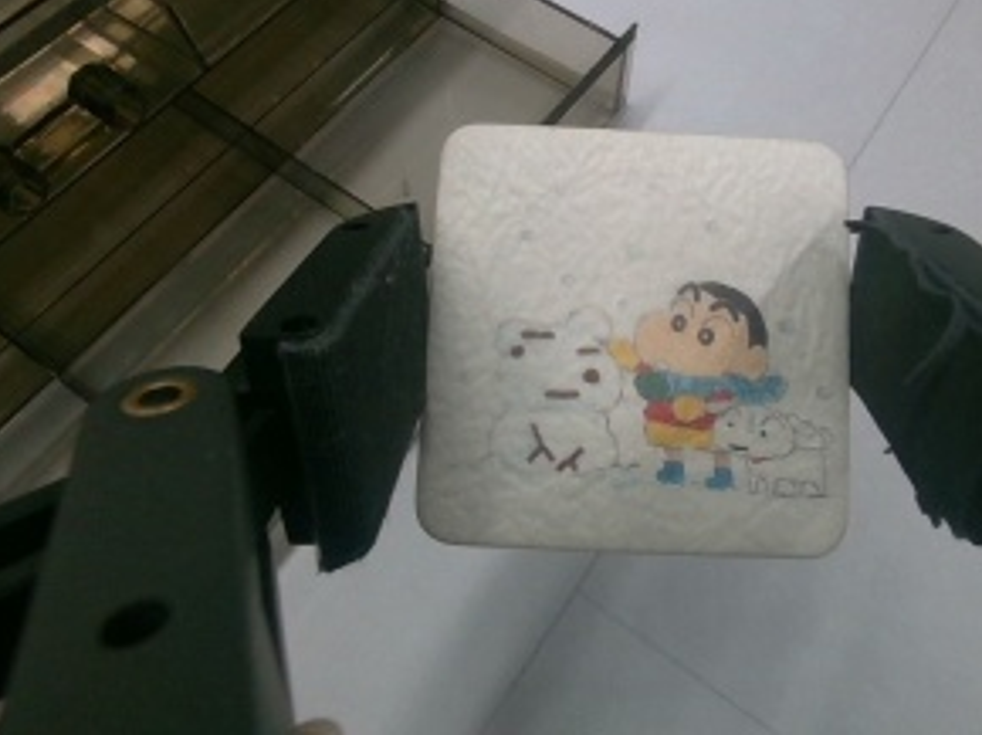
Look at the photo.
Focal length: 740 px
Question: From this photo, how wide is the small white square pack located at (634, 414) in m?
Answer: about 0.051 meters

Question: What's the length of the vector from the cartoon child located at (695, 353) to the small white square pack located at (634, 414) in m?
Answer: about 0.011 meters

